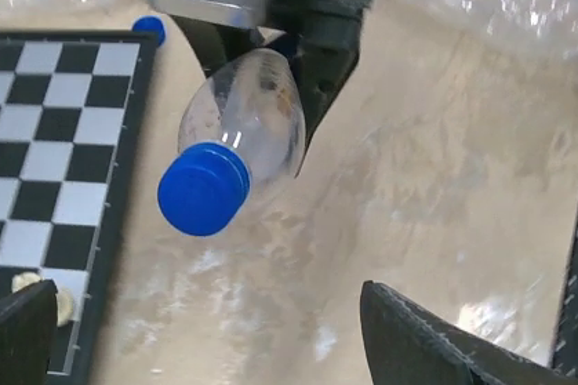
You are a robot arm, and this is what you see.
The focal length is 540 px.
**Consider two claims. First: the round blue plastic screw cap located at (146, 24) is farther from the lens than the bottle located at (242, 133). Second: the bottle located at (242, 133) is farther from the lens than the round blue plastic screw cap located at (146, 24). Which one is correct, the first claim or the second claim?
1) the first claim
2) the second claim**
1

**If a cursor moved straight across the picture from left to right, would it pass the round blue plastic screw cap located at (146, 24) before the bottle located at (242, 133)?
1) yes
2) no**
1

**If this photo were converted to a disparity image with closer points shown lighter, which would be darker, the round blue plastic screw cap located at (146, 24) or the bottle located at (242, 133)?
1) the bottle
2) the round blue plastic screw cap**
2

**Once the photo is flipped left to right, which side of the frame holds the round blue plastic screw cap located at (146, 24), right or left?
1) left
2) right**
2

